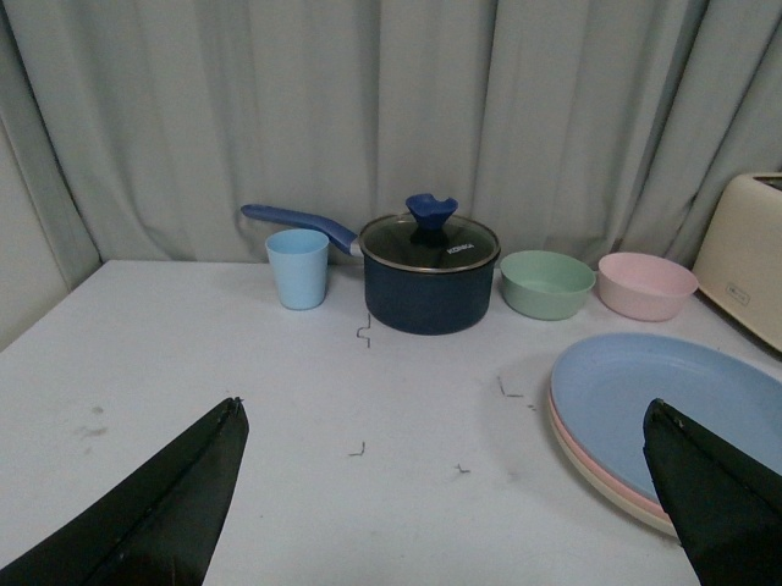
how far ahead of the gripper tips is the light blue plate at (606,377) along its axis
307 mm
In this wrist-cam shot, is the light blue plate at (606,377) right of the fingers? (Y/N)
Y
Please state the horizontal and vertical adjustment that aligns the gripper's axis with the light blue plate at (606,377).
210 mm to the right and 244 mm down
